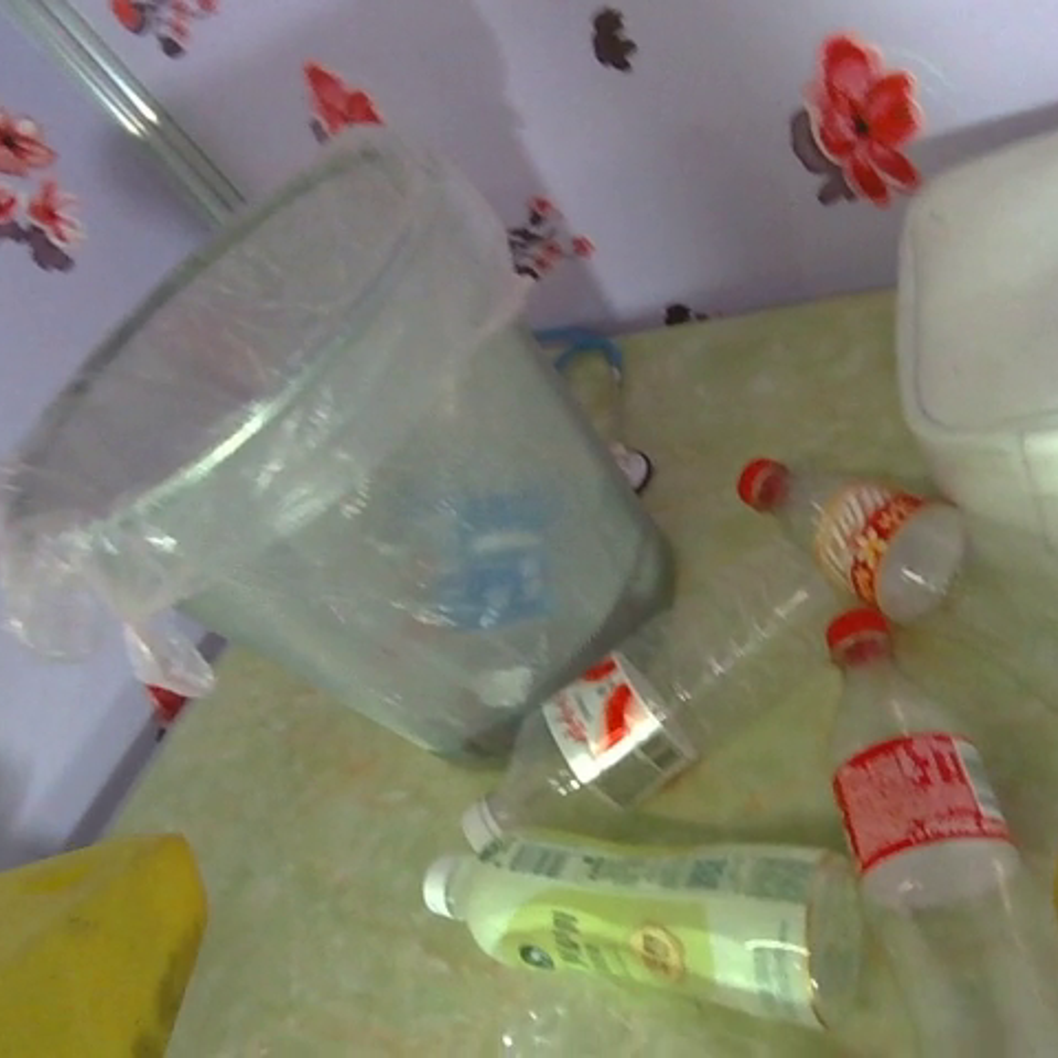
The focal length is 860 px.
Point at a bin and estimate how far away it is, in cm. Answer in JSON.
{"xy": [318, 486], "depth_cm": 33.4}
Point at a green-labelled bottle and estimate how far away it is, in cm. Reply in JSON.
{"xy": [649, 937], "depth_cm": 35.0}
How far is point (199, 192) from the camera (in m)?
0.825
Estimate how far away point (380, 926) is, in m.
0.495
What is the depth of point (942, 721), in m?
0.352
